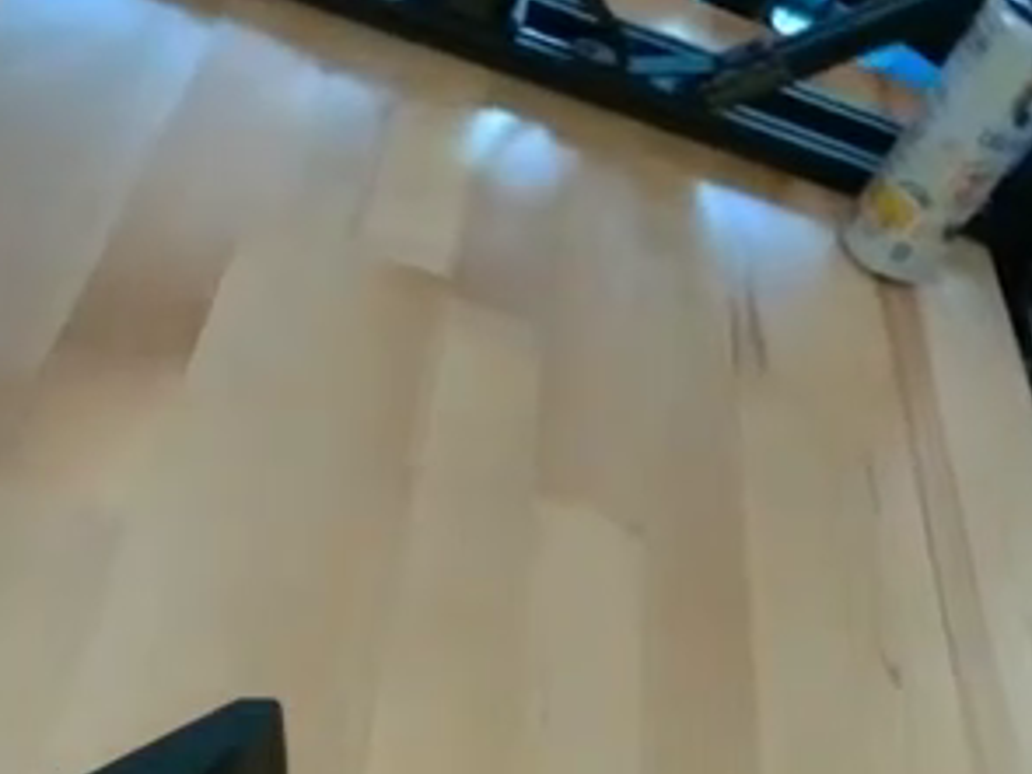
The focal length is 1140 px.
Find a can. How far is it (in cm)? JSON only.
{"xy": [1026, 47], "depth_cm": 53.3}
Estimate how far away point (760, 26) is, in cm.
77.4
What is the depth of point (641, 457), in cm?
48.8
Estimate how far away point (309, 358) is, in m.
0.457
